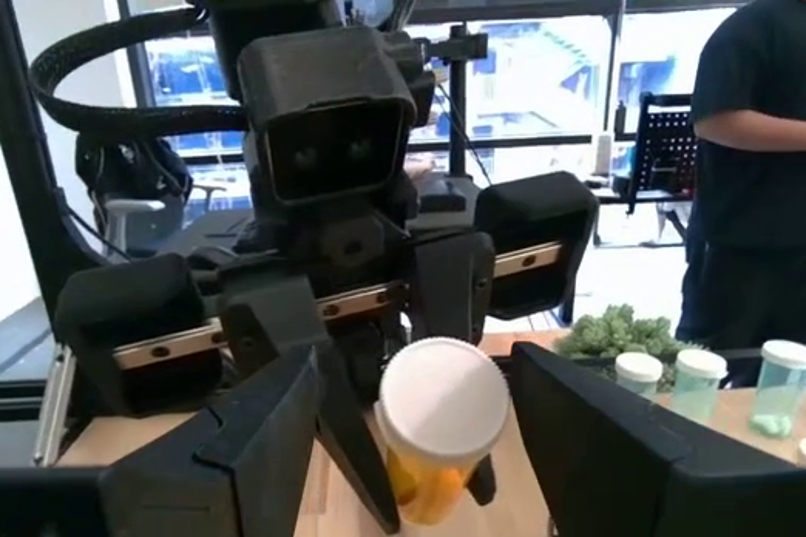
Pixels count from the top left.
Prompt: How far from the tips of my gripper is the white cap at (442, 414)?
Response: Looks like 1.2 cm.

